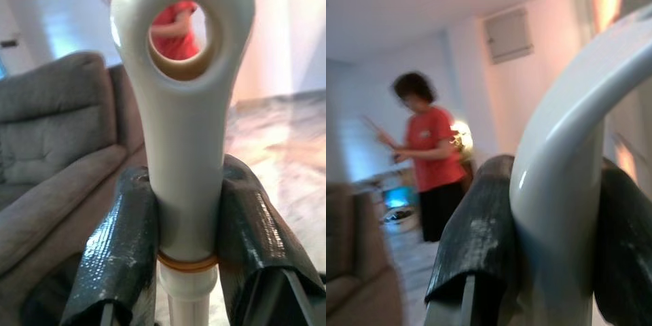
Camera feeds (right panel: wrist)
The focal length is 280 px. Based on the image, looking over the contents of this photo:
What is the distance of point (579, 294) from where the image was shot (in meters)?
0.069

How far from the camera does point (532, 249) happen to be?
0.203 feet

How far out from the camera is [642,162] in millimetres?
784

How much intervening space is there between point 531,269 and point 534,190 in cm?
2.1

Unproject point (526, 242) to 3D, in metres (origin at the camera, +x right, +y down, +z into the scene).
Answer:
(0.009, 0.018, 0.062)

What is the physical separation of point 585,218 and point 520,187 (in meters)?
0.016

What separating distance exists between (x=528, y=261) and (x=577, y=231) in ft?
0.045

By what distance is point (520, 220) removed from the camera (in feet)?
0.198

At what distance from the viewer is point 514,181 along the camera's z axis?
62 mm

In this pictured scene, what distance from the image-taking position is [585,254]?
0.064 m

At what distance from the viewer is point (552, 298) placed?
0.067 metres

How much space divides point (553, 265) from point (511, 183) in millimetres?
21

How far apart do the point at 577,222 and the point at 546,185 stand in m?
0.011

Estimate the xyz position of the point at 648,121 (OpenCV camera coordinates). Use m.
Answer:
(0.456, -0.118, 0.760)

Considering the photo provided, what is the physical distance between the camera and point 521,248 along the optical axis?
0.207 feet

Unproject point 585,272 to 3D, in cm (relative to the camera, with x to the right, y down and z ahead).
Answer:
(2.3, 2.7, 6.6)

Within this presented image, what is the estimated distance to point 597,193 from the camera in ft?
0.194
